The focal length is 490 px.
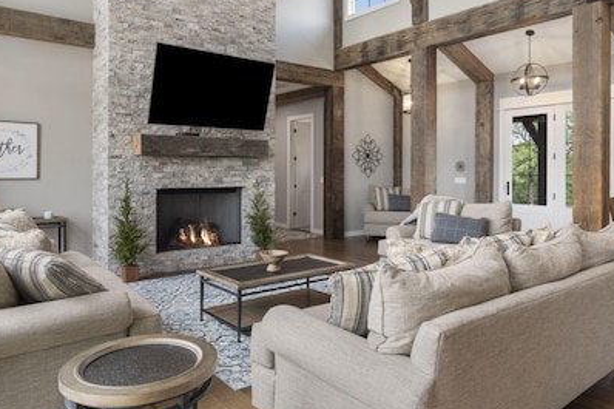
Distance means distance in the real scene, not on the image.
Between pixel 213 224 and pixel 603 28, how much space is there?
508 cm

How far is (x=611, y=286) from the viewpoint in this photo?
8.08 ft

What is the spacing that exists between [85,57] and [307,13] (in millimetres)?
3761

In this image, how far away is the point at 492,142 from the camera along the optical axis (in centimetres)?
819

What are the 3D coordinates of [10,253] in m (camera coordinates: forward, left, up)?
(2.38, 1.43, -0.24)

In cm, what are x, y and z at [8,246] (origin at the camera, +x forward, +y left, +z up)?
(317, 193, -27)

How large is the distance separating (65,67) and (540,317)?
5.73 meters

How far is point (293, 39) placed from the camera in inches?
311

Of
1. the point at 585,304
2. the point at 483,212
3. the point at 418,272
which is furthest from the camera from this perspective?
the point at 483,212

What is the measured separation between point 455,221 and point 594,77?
2049 mm

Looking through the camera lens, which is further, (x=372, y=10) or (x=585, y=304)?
(x=372, y=10)

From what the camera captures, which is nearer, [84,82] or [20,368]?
[20,368]

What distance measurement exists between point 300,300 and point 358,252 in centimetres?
323

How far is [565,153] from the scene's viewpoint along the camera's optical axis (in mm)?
7279

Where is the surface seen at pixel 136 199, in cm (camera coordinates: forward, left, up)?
(570, 199, 6)

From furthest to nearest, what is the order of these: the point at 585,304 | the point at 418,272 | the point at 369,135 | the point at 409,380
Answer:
the point at 369,135
the point at 585,304
the point at 418,272
the point at 409,380

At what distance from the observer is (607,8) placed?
16.5 feet

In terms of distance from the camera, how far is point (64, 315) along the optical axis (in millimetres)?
2235

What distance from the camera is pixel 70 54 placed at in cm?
575

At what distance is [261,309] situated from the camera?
12.7 ft

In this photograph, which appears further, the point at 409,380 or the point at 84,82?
the point at 84,82

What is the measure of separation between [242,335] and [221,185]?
10.1ft

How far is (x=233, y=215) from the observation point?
660 centimetres
